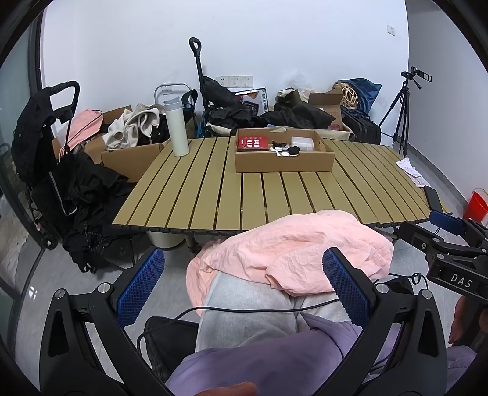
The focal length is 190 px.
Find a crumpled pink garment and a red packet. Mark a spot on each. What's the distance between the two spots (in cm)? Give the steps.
Crumpled pink garment: at (302, 247), depth ~ 26.9 cm
Red packet: at (252, 143), depth ~ 65.6 cm
Difference across the image ~ 26.6 cm
Depth difference = 65.6 - 26.9 = 38.7 cm
Distance = sqrt(difference across the image**2 + depth difference**2) = sqrt(26.6**2 + 38.7**2) = 47.0 cm
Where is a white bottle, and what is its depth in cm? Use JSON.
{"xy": [177, 128], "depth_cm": 61.2}
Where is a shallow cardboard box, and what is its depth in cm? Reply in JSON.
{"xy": [284, 161], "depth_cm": 54.4}
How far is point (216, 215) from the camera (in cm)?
44.1
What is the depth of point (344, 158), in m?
0.641
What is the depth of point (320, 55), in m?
0.951
